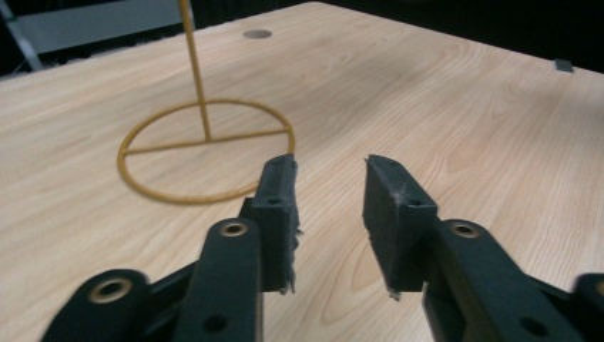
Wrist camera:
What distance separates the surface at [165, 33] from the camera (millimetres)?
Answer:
2055 mm
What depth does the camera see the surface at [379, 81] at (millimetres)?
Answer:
405 mm
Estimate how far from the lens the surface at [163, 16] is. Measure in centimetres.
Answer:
160.8 cm
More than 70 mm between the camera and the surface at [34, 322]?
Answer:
Yes
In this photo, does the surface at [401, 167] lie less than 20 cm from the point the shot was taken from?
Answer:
Yes
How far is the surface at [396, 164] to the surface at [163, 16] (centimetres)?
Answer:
187.4 cm
